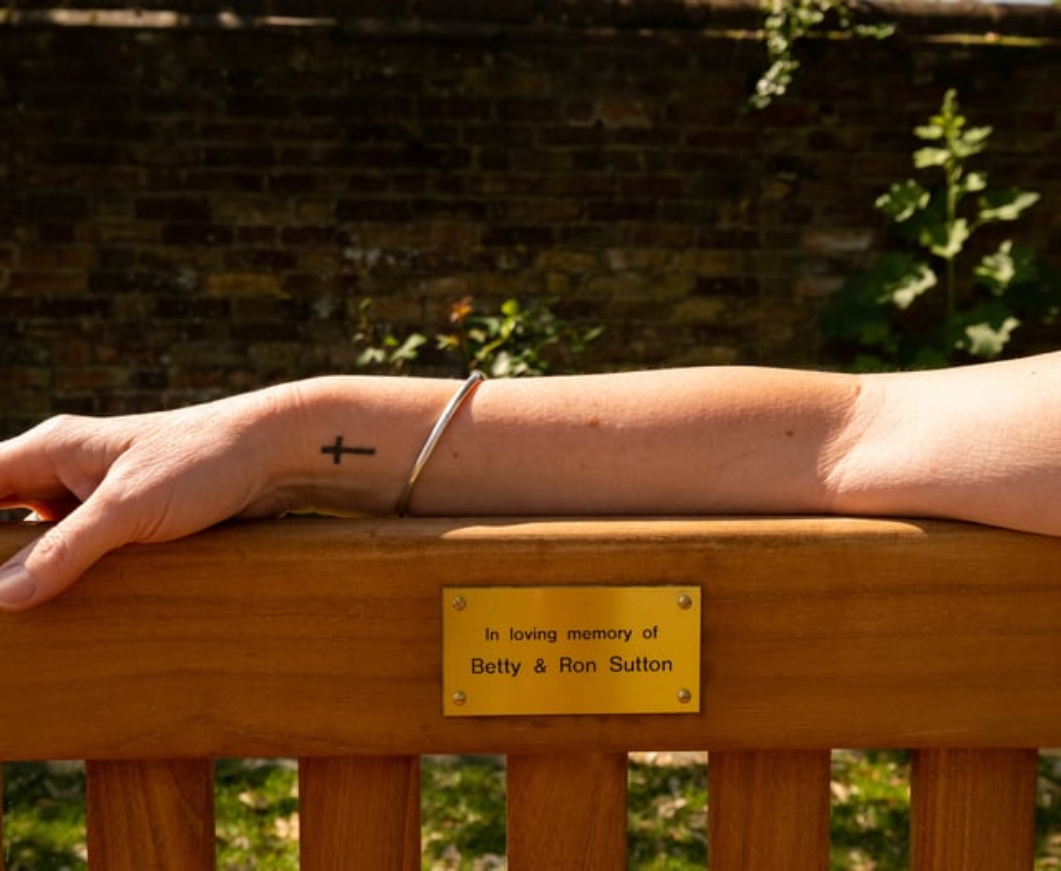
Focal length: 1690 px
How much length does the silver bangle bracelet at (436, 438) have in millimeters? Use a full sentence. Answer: Based on the photo, the length of the silver bangle bracelet at (436, 438) is estimated at 66 mm.
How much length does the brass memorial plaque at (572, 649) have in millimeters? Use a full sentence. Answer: Based on the photo, the length of the brass memorial plaque at (572, 649) is estimated at 100 mm.
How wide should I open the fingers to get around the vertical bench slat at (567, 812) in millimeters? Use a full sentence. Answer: The estimated width of the vertical bench slat at (567, 812) is 48 mm.
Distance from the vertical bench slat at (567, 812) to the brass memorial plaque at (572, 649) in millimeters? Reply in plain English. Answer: Straight-line distance, the brass memorial plaque at (572, 649) to the vertical bench slat at (567, 812): 73 mm.
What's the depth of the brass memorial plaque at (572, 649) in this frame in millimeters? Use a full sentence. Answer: The brass memorial plaque at (572, 649) has a depth from the camera of 664 mm.
